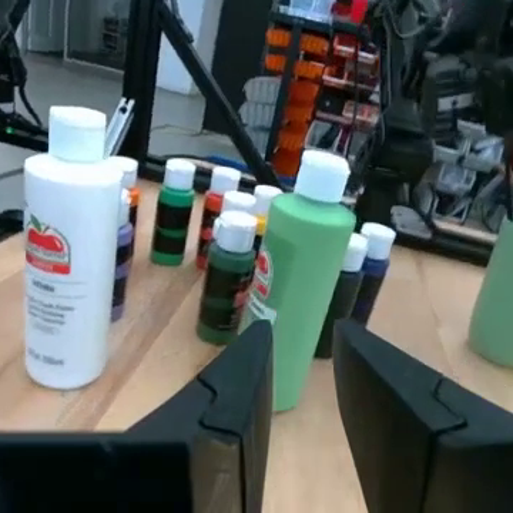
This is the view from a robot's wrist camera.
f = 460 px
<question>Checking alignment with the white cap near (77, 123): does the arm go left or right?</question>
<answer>left</answer>
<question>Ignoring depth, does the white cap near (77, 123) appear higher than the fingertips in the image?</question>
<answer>Yes.</answer>
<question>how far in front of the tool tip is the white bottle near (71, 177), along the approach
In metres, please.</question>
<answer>Roughly 0.127 metres ahead of the tips.</answer>
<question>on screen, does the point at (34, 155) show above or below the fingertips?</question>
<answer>In the photo, the point at (34, 155) is above the fingertips.</answer>
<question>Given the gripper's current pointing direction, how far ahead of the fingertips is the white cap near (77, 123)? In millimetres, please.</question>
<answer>Around 135 millimetres to go.</answer>
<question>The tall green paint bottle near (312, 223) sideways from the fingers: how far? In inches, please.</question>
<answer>Estimate: 0.8 inches to the right.</answer>
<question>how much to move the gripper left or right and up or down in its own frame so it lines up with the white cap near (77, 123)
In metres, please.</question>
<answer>In the end effector's frame, pointing the fingers straight at the white cap near (77, 123) calls for a shift of 0.097 metres to the left and 0.039 metres up.</answer>
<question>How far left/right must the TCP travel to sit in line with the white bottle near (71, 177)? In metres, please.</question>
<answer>0.100 metres to the left to line up with the white bottle near (71, 177).</answer>
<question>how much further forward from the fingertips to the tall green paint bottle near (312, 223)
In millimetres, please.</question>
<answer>Approximately 138 millimetres.</answer>
